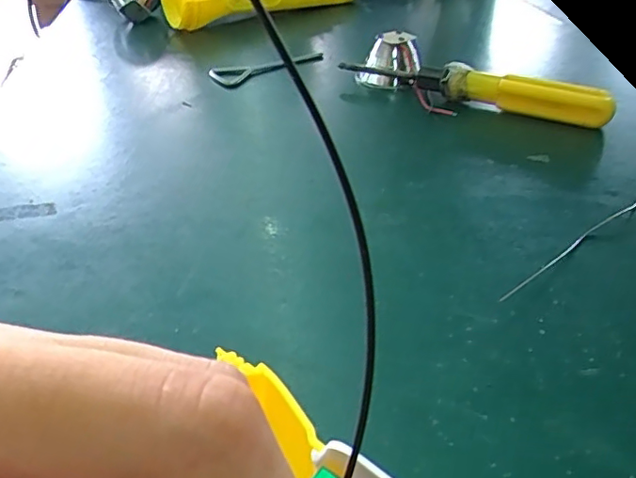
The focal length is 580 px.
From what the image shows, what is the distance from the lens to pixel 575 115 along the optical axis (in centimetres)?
29.0

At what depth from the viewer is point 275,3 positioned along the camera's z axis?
464mm

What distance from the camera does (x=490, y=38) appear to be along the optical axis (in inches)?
25.58

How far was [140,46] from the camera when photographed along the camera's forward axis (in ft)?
1.646

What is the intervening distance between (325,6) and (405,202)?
1.071 feet

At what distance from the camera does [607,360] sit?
0.167 m

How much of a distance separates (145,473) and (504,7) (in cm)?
62.4

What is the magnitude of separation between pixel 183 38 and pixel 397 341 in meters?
0.365

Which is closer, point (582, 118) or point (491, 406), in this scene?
point (491, 406)

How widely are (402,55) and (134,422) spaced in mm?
321

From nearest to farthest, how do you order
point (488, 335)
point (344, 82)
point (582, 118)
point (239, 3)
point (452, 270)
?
point (488, 335) < point (452, 270) < point (582, 118) < point (344, 82) < point (239, 3)

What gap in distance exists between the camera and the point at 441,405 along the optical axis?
157 mm

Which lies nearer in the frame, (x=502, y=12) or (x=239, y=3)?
(x=239, y=3)

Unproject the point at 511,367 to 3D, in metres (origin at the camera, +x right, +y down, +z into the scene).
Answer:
(0.056, 0.037, 0.167)

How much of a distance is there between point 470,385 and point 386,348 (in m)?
0.027

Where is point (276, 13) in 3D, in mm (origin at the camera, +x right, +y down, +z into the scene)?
(-35, -189, 485)

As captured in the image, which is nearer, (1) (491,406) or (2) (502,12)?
(1) (491,406)

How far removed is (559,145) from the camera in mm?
277

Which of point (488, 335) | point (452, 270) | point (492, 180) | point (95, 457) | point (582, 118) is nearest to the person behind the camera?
point (95, 457)

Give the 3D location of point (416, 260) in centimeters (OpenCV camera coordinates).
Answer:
(3.6, 0.8, 21.1)

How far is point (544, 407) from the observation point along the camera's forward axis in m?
0.155

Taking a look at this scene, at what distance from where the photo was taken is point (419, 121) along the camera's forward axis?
306 mm

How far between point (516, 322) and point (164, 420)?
13.9cm
